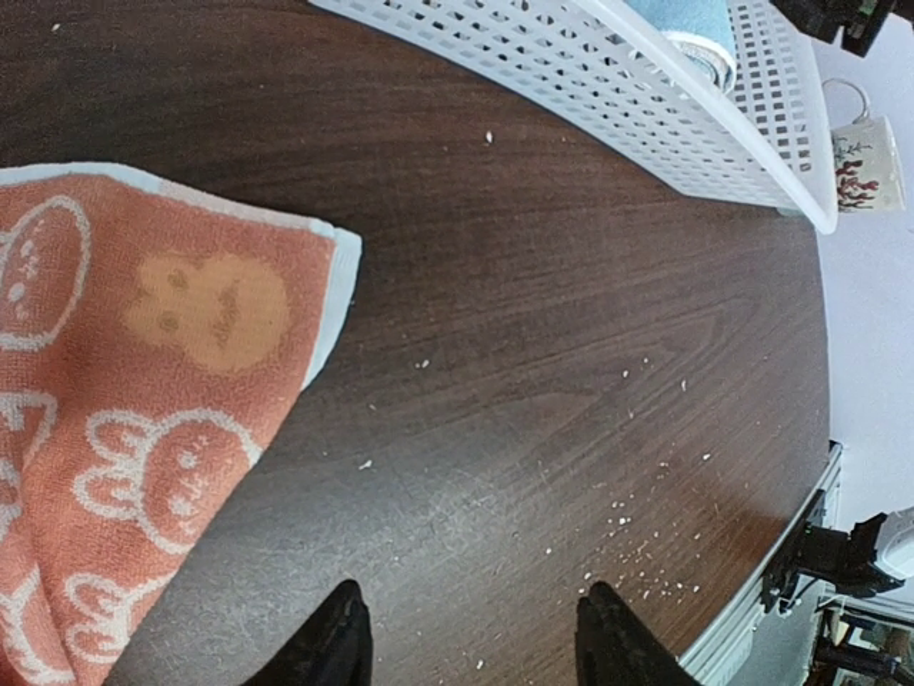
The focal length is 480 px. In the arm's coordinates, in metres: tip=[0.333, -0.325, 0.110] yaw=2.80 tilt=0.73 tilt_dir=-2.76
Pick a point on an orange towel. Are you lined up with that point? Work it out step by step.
Orange towel: pixel (173, 313)
Where the gripper would land if lowered straight down: (330, 499)
Offset right in the picture ≈ -0.059 m
Offset up in the picture ≈ 0.068 m
Picture right, in the arm's axes = (cos(yaw), sin(yaw)) = (cos(2.80), sin(2.80)) = (-0.942, 0.335)
Picture up, in the arm's axes = (-sin(yaw), cos(yaw)) = (-0.335, -0.942)
Move = offset right · picture right + offset up · picture up = -0.059 · (-0.942, 0.335) + 0.068 · (-0.335, -0.942) = (0.033, -0.084) m
New position = tip + move = (0.333, -0.325) + (0.033, -0.084) = (0.366, -0.409) m
Distance to move = √(0.033² + (-0.084)²) = 0.090 m
Lined up (within 0.02 m)? 0.090 ≥ 0.02, so no
